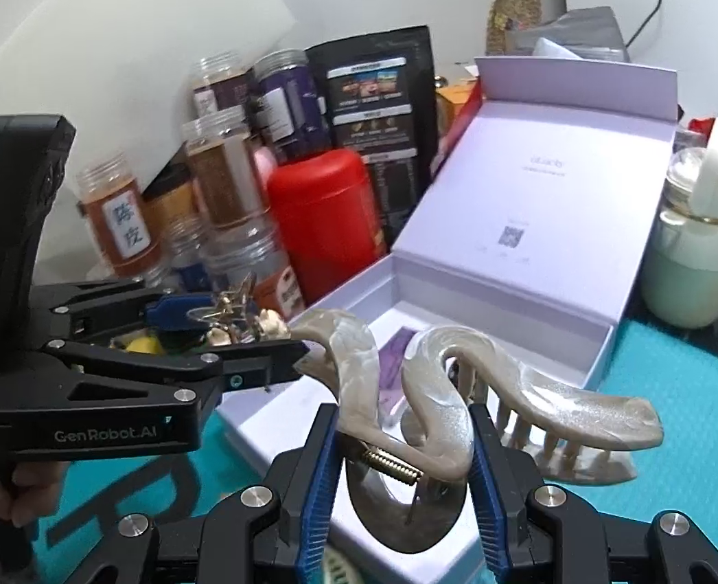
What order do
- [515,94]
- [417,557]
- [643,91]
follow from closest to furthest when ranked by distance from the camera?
[417,557] < [643,91] < [515,94]

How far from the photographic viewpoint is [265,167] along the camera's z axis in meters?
0.423

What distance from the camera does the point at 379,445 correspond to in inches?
3.96

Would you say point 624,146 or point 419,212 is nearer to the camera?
point 624,146

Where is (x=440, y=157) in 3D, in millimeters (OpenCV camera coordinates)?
(83, -140, 420)

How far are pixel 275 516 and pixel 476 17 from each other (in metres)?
0.909

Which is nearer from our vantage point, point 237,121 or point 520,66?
point 237,121

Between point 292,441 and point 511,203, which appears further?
point 511,203

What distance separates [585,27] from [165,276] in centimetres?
61.4

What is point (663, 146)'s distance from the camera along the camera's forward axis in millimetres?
292

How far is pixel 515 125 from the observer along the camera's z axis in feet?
1.310

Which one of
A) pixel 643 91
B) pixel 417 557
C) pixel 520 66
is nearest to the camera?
pixel 417 557

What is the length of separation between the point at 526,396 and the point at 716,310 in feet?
1.103

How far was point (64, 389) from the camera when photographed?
0.348ft

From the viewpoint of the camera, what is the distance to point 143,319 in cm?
19.6

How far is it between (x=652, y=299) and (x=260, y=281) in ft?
1.206

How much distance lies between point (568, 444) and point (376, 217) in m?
0.336

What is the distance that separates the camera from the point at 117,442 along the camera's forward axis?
4.27 inches

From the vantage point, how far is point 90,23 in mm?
309

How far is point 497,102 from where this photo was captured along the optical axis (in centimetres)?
43.3

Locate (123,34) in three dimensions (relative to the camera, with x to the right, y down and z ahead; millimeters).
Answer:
(-258, -271, 337)

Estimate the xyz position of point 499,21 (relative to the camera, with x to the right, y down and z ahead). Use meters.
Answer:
(0.204, -0.419, 0.529)

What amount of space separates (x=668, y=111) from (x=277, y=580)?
441 millimetres
